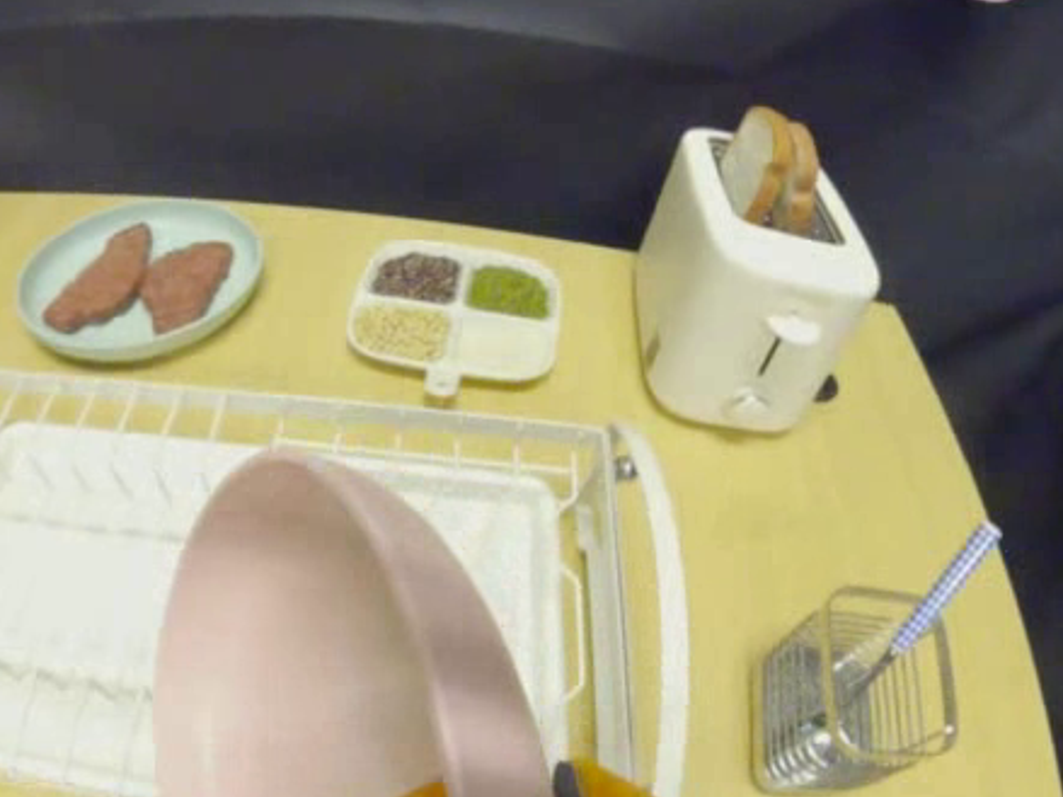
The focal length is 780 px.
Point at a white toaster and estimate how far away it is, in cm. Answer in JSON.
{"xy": [754, 291], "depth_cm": 47.5}
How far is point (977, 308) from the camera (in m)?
0.894
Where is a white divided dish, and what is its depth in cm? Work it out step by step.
Pixel: (495, 347)
Edge pixels: (355, 294), (560, 329)
Size in pixels = sqrt((560 - 355)^2 + (329 - 294)^2) = 208 px
Physical size: about 17.0 cm
Depth = focal length * physical size / size in pixels = 780 * 17.0 / 208 = 63.8 cm
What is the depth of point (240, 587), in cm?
24.2
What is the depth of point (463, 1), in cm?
57.6
